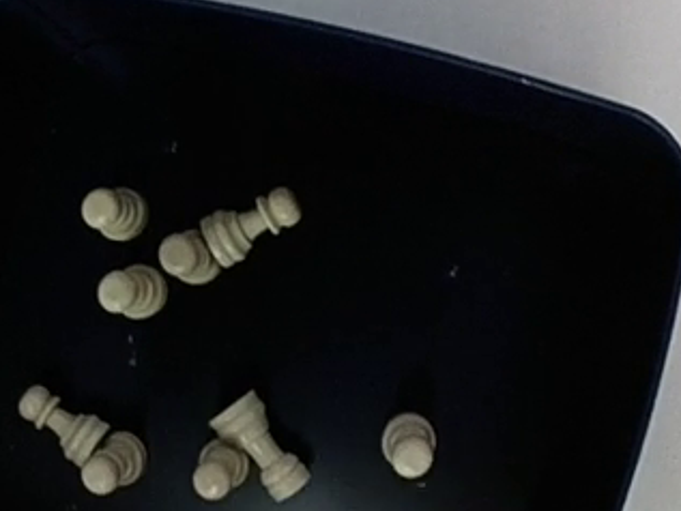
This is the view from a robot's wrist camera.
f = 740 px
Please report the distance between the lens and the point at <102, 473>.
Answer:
Approximately 0.191 m.
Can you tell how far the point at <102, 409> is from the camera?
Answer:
About 0.216 m.
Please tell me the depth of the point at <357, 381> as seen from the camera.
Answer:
Close to 0.215 m.
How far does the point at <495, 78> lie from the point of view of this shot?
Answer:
Looks like 0.162 m.
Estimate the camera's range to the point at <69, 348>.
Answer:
Its depth is about 0.217 m.
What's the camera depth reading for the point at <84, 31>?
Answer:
Close to 0.199 m.
